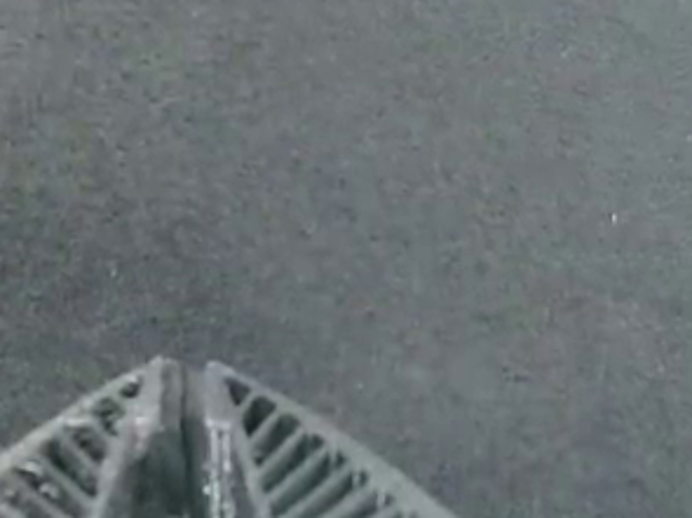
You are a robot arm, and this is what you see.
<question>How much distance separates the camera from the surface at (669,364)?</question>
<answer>The z-distance from the camera to the surface at (669,364) is 25.5 cm.</answer>
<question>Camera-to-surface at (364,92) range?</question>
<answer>The photo places the surface at (364,92) at a depth of 26.4 cm.</answer>
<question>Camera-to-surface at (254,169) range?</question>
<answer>The depth of the surface at (254,169) is 24.5 cm.</answer>
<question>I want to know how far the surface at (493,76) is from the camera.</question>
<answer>The depth of the surface at (493,76) is 27.8 cm.</answer>
